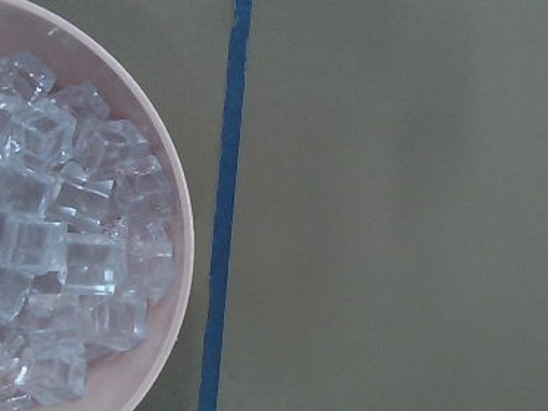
What depth would a depth sensor at the camera report for the spot at pixel <240, 9>? [centimetres] Just the number. Answer: 36.6
Estimate depth: the spot at pixel <64, 112>. [centimetres] Just the number. Answer: 31.1
What depth would a depth sensor at the camera report for the spot at pixel <395, 285>? [centimetres] Just the number. Answer: 37.1
Which object, the spot at pixel <30, 40> or the spot at pixel <196, 314>, has more distance to the camera? Answer: spot at pixel <196, 314>
Judging from the image, how far is the spot at pixel <395, 285> from the spot at pixel <64, 112>? [centimetres] Just the number. Answer: 19.2
Can you estimate how far the spot at pixel <240, 9> is from the spot at pixel <196, 314>? [centimetres] Just the number. Answer: 16.4
